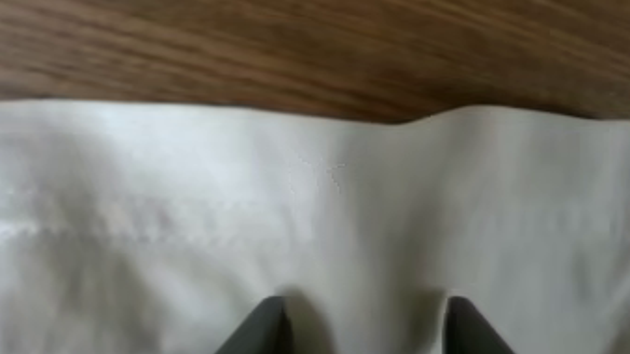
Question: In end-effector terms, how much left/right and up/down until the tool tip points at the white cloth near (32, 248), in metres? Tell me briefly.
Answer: Approximately 0.050 m left and 0.014 m up.

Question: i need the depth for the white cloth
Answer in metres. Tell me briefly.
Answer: Maybe 0.091 m.

